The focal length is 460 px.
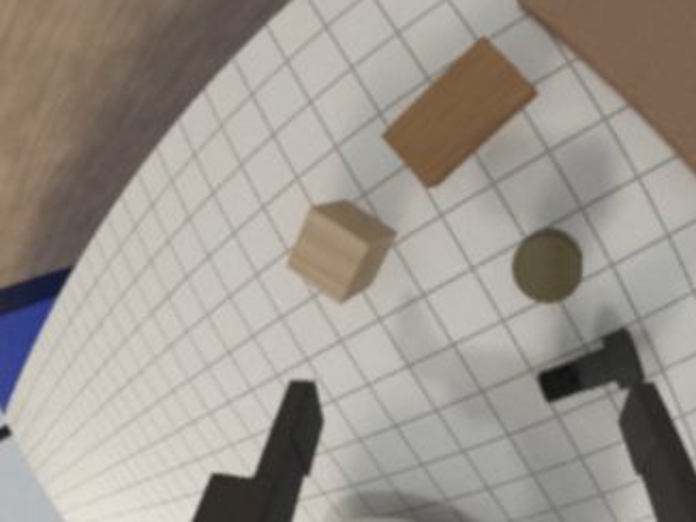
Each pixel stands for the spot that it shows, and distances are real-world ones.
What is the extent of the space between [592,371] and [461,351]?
0.264 ft

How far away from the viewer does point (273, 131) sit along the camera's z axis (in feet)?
0.963

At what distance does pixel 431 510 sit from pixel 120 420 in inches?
14.89

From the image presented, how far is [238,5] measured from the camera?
0.632 metres

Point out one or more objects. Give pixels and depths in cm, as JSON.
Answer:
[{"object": "cylinder", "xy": [547, 266], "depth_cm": 20.8}, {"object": "block", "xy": [341, 249], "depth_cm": 24.1}, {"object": "bolt", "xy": [594, 369], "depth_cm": 20.3}]

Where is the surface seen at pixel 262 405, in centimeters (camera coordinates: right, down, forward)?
(-7.1, 11.3, 35.3)

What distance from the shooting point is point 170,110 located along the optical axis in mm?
805

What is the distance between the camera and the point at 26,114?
558mm

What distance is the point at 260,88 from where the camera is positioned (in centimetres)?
29.2

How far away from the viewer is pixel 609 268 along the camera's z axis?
0.212m

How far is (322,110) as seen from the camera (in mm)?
273

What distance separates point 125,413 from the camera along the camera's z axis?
47.4 cm

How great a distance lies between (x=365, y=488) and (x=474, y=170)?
24.6 cm

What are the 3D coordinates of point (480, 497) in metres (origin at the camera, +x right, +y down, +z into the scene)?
(0.085, 0.163, 0.278)
